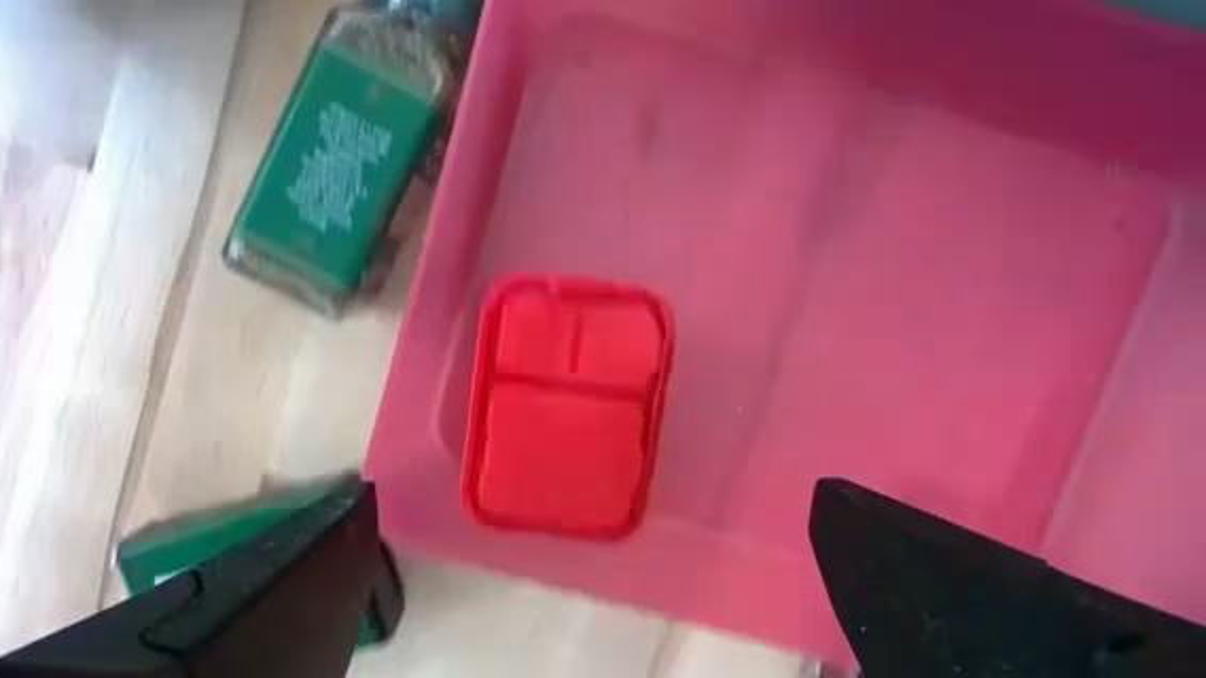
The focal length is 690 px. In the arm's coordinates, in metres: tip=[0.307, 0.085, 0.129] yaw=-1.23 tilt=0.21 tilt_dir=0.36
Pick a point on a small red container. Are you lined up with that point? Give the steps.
Small red container: at (566, 403)
Going straight down, the gripper lands at: (577, 433)
Error right in the picture: about -0.003 m
Error up in the picture: about 0.007 m
Picture right, in the arm's axes = (cos(yaw), sin(yaw)) = (cos(-1.23), sin(-1.23)) = (0.334, -0.942)
Picture up, in the arm's axes = (-sin(yaw), cos(yaw)) = (0.942, 0.334)
Move = error right * picture right + error up * picture up = -0.003 * (0.334, -0.942) + 0.007 * (0.942, 0.334) = (0.006, 0.005) m
Goal = tip + move = (0.307, 0.085) + (0.006, 0.005) = (0.313, 0.090) m
Distance to move = sqrt(0.006^2 + 0.005^2) = 0.008 m
Lined up (within 0.02 m)? 0.008 < 0.02, so yes
